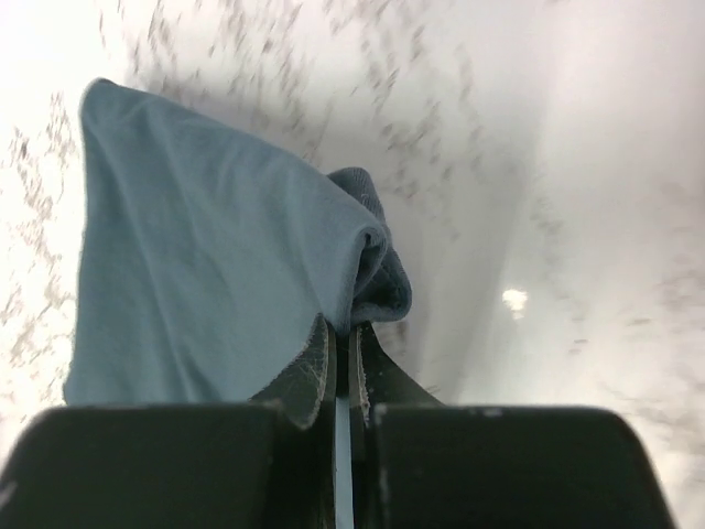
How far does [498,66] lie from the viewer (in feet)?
0.699

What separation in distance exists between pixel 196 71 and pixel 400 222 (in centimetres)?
15.5

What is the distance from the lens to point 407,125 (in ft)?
0.755

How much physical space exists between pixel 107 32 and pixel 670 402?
1.280 ft

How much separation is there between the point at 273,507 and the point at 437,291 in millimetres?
210

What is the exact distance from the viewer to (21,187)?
12.44 inches

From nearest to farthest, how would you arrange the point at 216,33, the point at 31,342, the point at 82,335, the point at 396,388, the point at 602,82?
the point at 396,388, the point at 602,82, the point at 216,33, the point at 82,335, the point at 31,342

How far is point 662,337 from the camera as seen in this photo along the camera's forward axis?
212mm

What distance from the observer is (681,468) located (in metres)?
0.219

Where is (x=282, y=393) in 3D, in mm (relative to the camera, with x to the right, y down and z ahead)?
(-13, 25, 83)

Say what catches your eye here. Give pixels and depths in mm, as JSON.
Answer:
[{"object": "cloth", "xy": [210, 255], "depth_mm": 246}]

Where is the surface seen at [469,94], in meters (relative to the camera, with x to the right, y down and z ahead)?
(0.061, -0.088, 0.219)

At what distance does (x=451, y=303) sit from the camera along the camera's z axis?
23.9 centimetres

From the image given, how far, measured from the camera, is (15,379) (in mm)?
352

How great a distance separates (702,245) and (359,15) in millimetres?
205

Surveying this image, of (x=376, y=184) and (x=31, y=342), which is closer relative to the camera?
(x=376, y=184)

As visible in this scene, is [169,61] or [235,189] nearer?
[235,189]

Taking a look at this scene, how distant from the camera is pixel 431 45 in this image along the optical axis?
0.723ft
